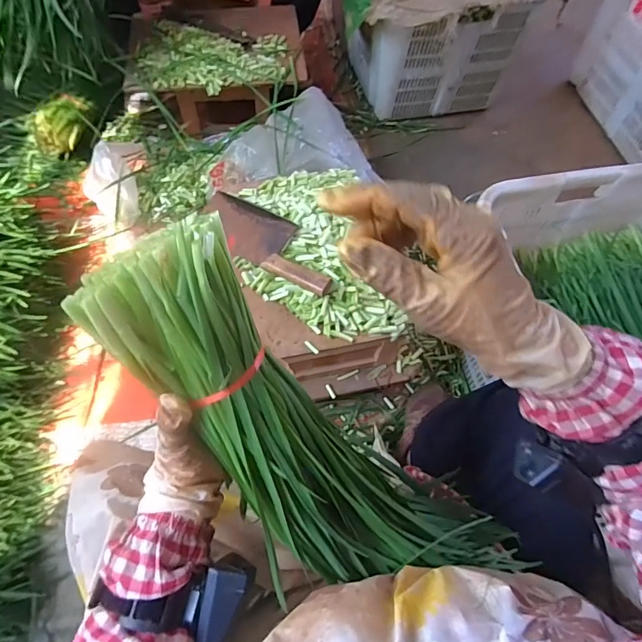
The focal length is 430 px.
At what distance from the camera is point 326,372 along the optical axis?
2.508 ft

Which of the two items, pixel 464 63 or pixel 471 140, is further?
pixel 471 140

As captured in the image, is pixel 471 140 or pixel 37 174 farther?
pixel 471 140

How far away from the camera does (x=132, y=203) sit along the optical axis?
3.122 feet

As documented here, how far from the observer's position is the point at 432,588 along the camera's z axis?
0.30 meters

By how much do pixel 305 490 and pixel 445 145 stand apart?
127.3cm

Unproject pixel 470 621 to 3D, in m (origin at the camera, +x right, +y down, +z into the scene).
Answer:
(0.093, 0.187, 0.267)

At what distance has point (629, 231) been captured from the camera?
853 millimetres

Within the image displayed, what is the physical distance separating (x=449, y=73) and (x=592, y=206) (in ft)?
1.93

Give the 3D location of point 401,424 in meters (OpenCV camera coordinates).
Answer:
(0.163, 0.209, 0.869)

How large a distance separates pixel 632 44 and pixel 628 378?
52.34 inches

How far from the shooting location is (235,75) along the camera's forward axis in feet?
3.24

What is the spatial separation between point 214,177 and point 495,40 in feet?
2.67

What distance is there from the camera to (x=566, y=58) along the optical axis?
5.018 feet

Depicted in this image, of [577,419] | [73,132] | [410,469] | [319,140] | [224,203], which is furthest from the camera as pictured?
[73,132]

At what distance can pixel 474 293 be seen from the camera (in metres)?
0.22

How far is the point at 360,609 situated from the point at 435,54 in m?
1.22

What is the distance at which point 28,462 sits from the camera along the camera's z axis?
2.589 feet

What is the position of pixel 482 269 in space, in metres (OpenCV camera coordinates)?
(0.081, -0.026, 0.216)

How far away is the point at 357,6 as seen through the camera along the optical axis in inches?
42.32

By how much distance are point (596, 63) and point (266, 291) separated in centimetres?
129.1

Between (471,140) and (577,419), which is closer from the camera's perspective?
(577,419)

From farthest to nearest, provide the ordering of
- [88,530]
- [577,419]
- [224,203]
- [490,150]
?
1. [490,150]
2. [224,203]
3. [88,530]
4. [577,419]
